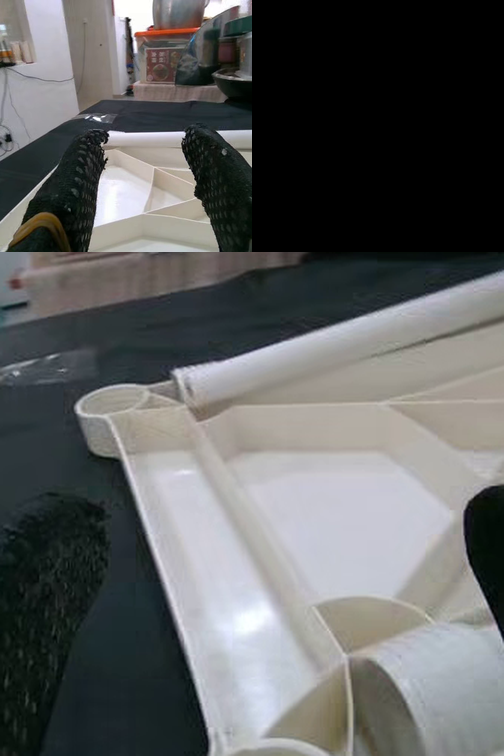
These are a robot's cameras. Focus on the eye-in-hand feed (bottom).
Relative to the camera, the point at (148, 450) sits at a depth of 40.4 centimetres.
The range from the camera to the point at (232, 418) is 40.1 centimetres.
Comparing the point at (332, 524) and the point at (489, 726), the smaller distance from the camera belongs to the point at (489, 726).
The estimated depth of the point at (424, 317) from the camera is 44.6 centimetres.
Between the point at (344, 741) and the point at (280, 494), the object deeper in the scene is the point at (280, 494).
